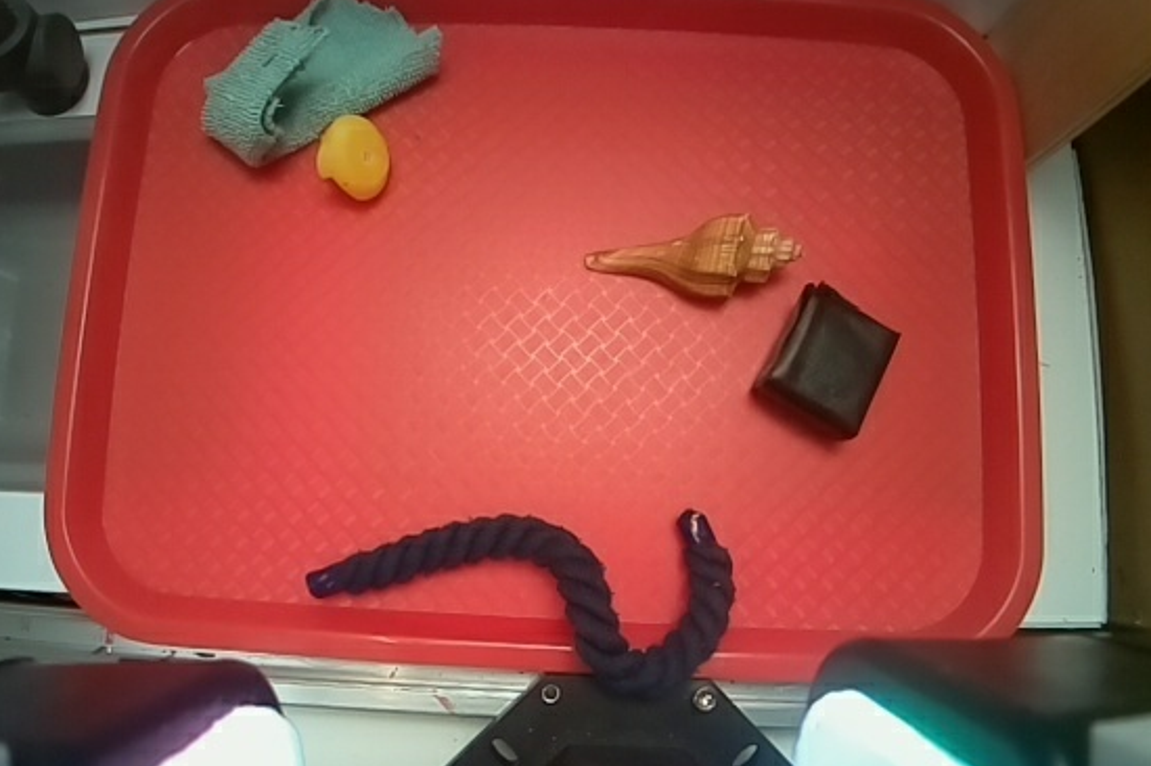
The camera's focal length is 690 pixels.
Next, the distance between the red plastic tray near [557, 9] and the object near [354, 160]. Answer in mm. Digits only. 119
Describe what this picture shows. A red tray seen from above holds a green cloth, a small yellow object, a spiral seashell, a dark block and a curved dark rope, with gripper parts at the bottom edge.
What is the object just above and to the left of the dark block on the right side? a spiral seashell
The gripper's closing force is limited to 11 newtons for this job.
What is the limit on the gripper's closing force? 11 newtons
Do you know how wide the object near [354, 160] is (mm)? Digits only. 31
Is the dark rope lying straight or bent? bent
